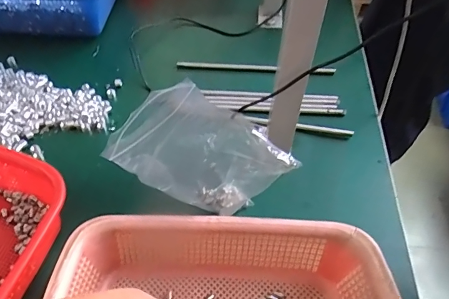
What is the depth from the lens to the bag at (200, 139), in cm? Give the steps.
Edges: (134, 109), (261, 192)
Real size across the line of sight ~ 16.7 cm
Size in pixels = sqrt((261 - 134)**2 + (192 - 109)**2) = 152 px
Focal length ~ 410 px
Distance from the camera = focal length * real size / size in pixels = 410 * 16.7 / 152 = 45.0 cm
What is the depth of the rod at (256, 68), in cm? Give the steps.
Edges: (175, 64), (335, 71)
Real size across the line of sight ~ 25.0 cm
Size in pixels = sqrt((335 - 175)**2 + (71 - 64)**2) = 160 px
Distance from the camera = focal length * real size / size in pixels = 410 * 25.0 / 160 = 64.1 cm
